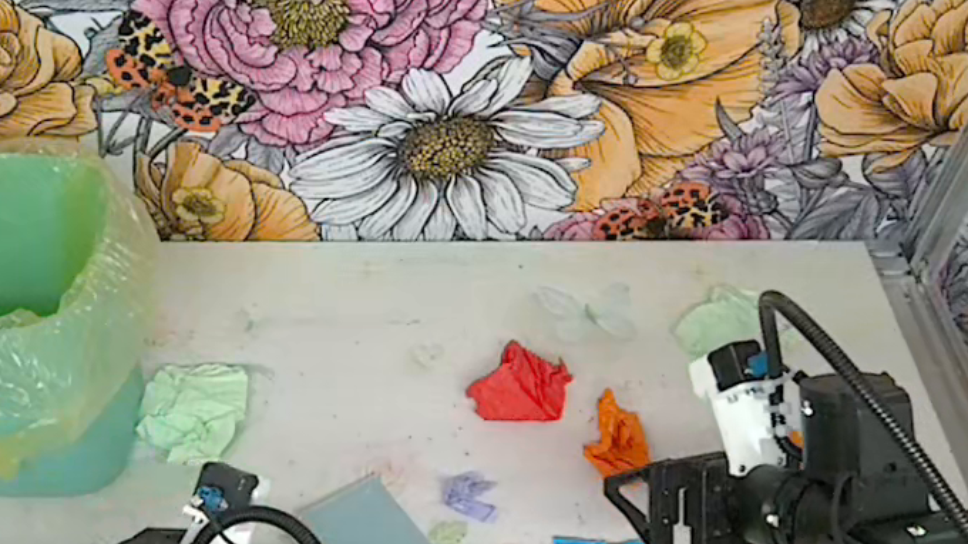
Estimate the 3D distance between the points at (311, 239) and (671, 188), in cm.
41.6
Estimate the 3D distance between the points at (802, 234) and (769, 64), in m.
0.260
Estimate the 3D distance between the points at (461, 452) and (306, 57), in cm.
42.0
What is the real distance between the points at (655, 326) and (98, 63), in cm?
64.2
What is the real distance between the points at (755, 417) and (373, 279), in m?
0.544
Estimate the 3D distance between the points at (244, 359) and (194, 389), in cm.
7.4
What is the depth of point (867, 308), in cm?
119.4
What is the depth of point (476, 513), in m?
1.009
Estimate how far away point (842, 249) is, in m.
1.265
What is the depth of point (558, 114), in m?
1.135
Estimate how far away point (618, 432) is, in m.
1.038
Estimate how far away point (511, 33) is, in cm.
106.0
